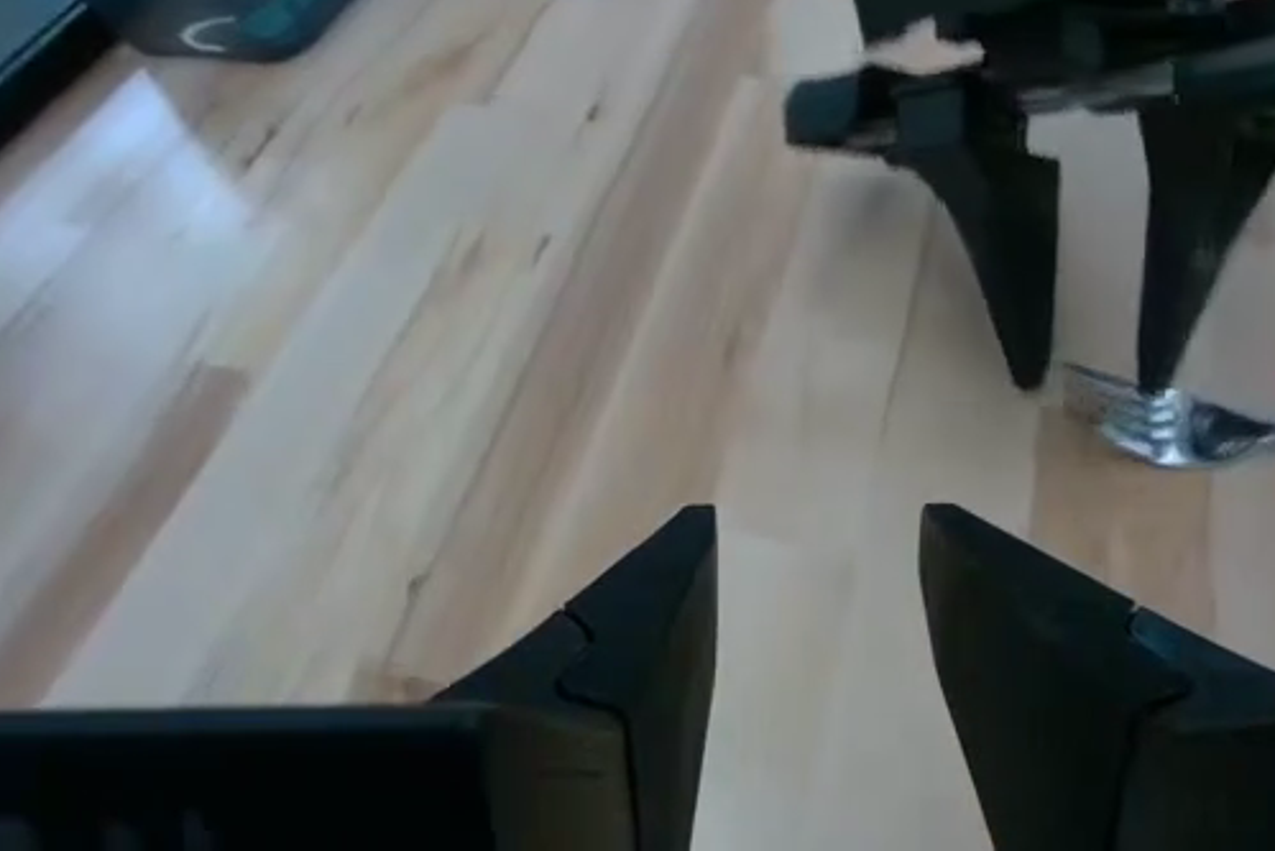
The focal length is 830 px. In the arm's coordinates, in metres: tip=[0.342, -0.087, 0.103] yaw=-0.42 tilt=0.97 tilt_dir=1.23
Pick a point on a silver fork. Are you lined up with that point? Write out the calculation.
Silver fork: pixel (1176, 430)
Going straight down, the gripper lands at: (839, 740)
Offset right in the image ≈ 0.097 m
Offset up in the image ≈ 0.075 m
Image right, in the arm's axes = (cos(yaw), sin(yaw)) = (cos(-0.42), sin(-0.42)) = (0.913, -0.408)
Image up, in the arm's axes = (-sin(yaw), cos(yaw)) = (0.408, 0.913)
Move = offset right × image right + offset up × image up = 0.097 × (0.913, -0.408) + 0.075 × (0.408, 0.913) = (0.119, 0.029) m
Goal = tip + move = (0.342, -0.087) + (0.119, 0.029) = (0.461, -0.058) m
Length of the move = √(0.119² + 0.029²) = 0.122 m
Lined up (within 0.02 m)? 0.122 ≥ 0.02, so no
